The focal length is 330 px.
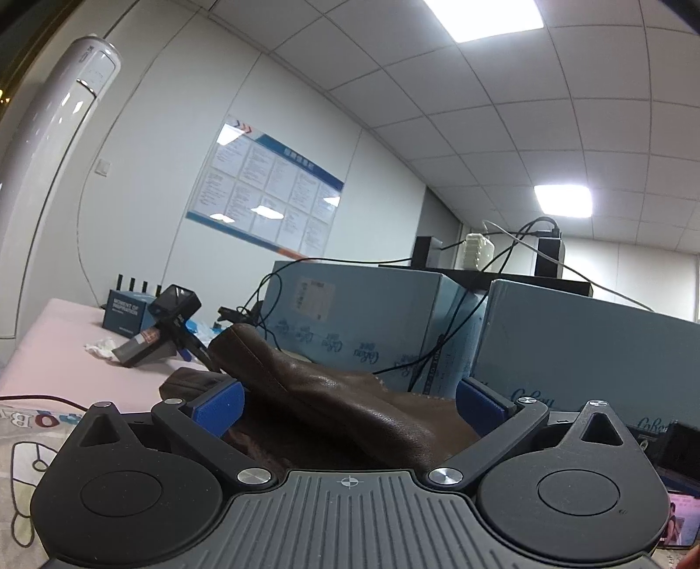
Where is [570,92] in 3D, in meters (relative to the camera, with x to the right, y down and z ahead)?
(1.393, -1.338, 1.420)

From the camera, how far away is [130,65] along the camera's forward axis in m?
1.26

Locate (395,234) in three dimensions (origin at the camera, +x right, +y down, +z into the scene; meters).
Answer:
(0.428, -0.671, 3.212)

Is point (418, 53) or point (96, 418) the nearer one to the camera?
point (96, 418)

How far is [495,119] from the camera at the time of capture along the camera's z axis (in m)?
2.04

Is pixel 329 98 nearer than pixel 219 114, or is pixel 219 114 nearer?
pixel 219 114

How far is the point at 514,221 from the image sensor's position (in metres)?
3.58

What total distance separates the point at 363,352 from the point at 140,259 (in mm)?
1729

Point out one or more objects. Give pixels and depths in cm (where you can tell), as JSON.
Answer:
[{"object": "router", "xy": [132, 284]}, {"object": "brown leather garment", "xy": [333, 394], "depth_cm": 15.7}, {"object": "pink tabletop", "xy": [57, 350]}]

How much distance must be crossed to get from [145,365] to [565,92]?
8.055 ft

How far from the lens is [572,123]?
1683mm

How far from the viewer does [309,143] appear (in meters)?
2.34

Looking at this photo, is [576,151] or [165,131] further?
[576,151]

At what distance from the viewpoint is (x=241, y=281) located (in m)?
2.16

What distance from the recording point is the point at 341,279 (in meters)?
0.59

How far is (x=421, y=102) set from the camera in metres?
2.13

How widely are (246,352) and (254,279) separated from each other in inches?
84.07

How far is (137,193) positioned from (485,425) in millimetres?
2064
